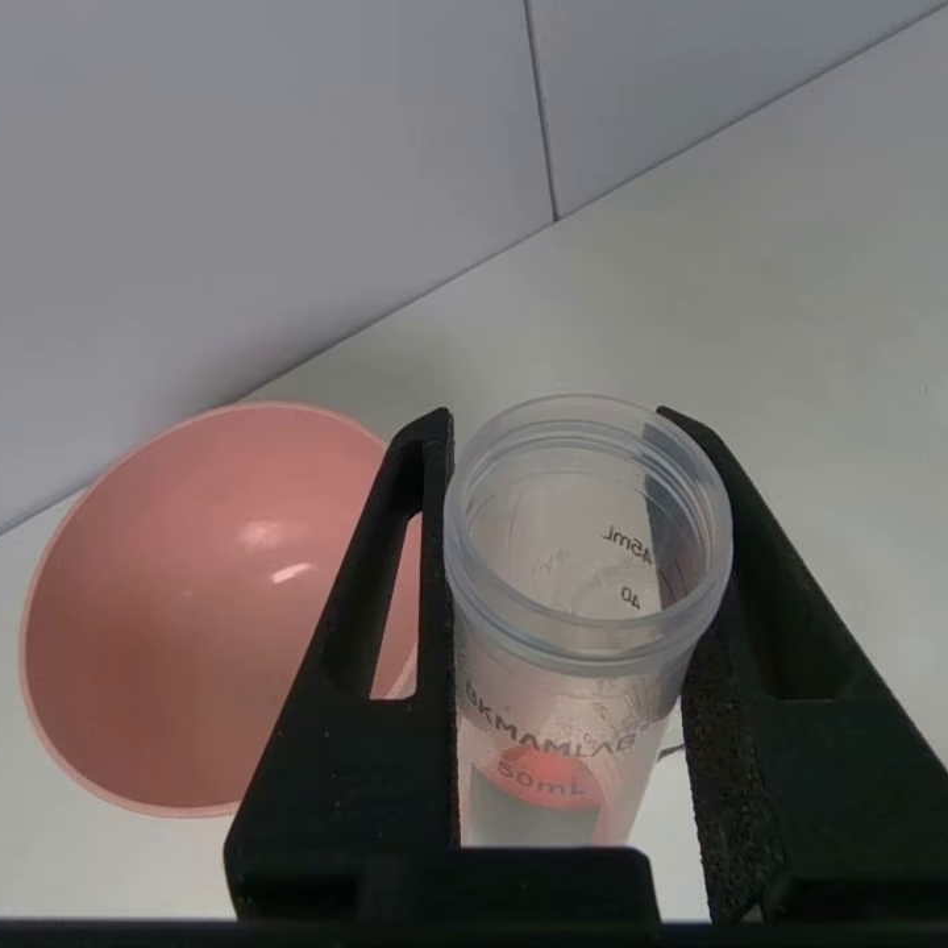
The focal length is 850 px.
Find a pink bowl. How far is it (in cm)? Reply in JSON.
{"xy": [191, 561], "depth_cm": 35.1}
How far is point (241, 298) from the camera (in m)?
0.381
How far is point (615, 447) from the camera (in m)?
0.106
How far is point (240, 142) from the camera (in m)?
0.326
